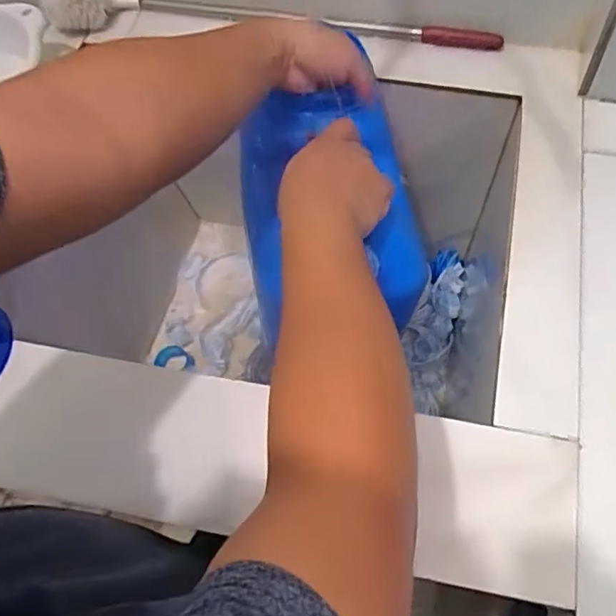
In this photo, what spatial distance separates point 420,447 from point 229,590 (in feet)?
0.988

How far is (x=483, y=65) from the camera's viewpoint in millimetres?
660

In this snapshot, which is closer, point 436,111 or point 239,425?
point 239,425

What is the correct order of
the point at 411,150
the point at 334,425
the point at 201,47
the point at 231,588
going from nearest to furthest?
the point at 231,588 < the point at 334,425 < the point at 201,47 < the point at 411,150

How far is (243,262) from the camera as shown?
106.3 centimetres

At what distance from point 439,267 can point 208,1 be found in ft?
1.821

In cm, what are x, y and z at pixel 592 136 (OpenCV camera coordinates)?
(34.9, -21.1, 63.8)

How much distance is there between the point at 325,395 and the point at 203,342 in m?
0.713

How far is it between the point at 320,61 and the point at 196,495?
409mm

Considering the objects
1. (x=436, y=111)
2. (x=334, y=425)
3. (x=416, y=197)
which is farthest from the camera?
(x=416, y=197)

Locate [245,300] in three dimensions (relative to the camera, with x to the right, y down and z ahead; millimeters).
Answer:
(-108, -15, 1028)

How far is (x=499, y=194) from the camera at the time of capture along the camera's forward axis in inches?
32.10

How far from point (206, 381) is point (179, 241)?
556 millimetres

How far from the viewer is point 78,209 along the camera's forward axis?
355mm

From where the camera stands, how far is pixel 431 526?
47.9 cm

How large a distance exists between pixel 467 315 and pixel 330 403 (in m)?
0.673

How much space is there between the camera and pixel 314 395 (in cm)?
32.0

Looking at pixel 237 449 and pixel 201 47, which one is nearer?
pixel 201 47

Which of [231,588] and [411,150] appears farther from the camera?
[411,150]

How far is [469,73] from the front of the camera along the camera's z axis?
655 millimetres

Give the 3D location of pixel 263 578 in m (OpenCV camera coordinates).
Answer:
(-0.016, 0.105, 0.231)

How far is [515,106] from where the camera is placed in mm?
657

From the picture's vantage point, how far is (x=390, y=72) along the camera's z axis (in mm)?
668
